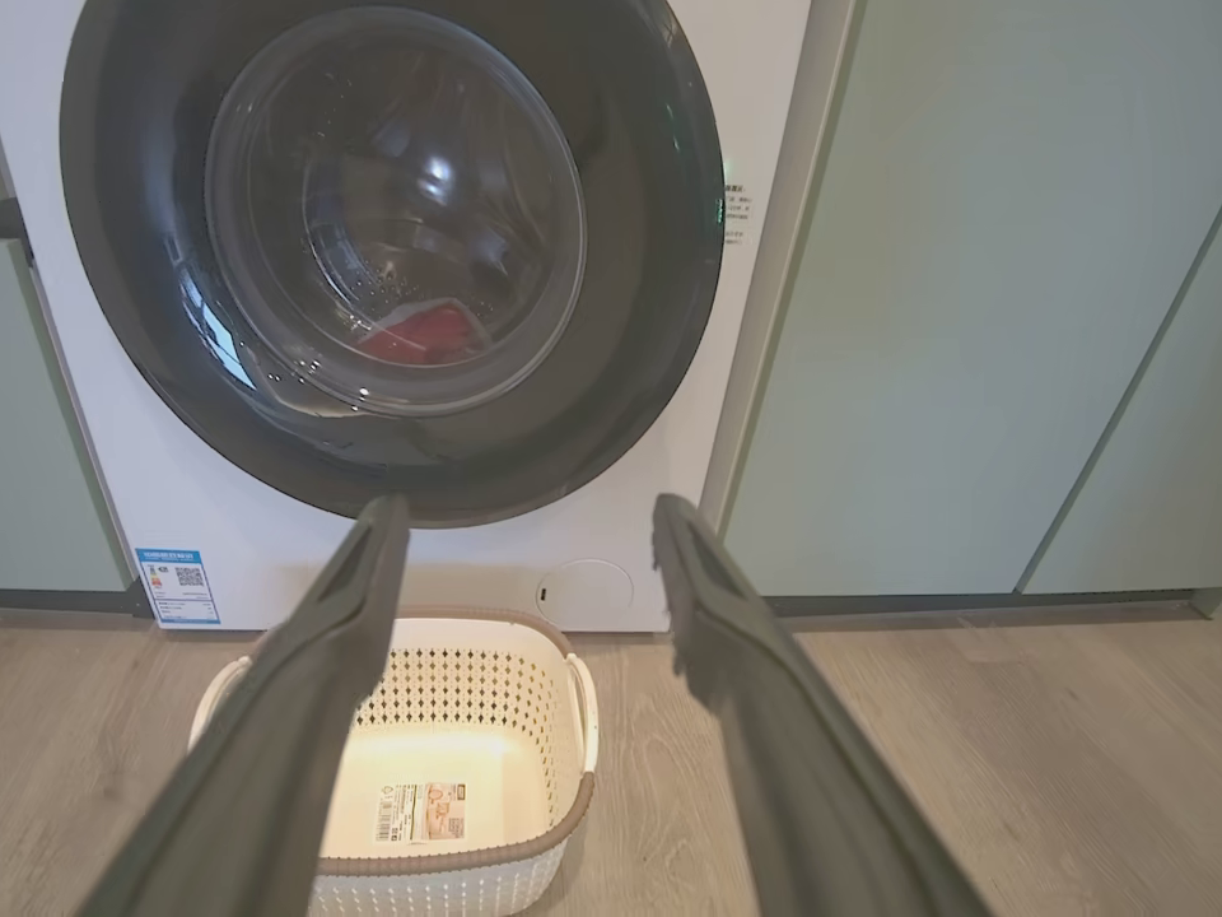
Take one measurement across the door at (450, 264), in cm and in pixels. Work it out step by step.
True span ≈ 50.4 cm
Endpoints: (82, 264), (721, 264)
Span in pixels = 721 - 82 = 639 px
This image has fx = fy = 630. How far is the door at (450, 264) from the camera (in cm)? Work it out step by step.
Depth = focal length × true span / span in pixels = 630 × 50.4 / 639 = 49.7 cm
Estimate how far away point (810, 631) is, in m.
0.83
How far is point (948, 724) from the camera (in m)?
0.72
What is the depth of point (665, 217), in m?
0.49
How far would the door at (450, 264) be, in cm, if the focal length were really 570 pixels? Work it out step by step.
Depth = focal length × true span / span in pixels = 570 × 50.4 / 639 = 45.0 cm
